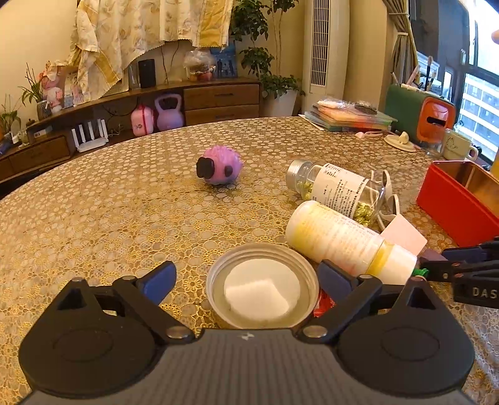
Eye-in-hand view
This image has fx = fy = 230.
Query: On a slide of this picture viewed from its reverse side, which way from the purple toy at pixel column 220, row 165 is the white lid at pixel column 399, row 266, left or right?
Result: Left.
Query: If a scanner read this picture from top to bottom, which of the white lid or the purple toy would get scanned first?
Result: The purple toy.
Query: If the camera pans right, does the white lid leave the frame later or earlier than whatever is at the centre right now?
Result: Later.
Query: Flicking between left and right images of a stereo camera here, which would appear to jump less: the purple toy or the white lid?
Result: The purple toy.
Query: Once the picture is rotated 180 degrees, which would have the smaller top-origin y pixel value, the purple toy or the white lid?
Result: The white lid.
